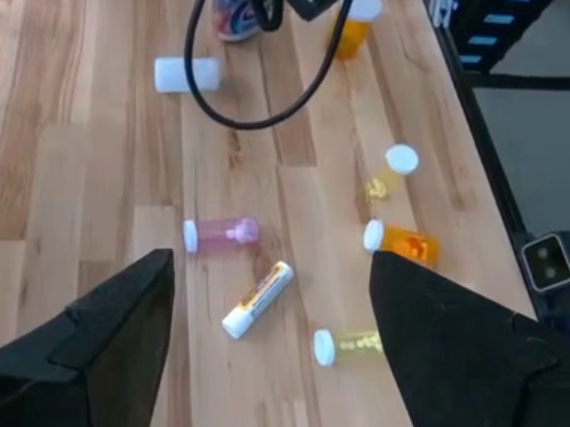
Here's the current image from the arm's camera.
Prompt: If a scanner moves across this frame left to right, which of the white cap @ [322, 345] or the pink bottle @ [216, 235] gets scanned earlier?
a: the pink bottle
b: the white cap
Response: a

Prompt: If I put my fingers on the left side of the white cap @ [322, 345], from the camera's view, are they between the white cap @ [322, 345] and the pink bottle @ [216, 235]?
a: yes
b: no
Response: a

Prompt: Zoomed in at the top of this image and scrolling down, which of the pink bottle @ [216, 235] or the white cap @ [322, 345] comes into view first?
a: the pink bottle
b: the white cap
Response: a

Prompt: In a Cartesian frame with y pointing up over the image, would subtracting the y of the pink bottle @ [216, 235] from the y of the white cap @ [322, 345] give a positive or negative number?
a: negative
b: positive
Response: a

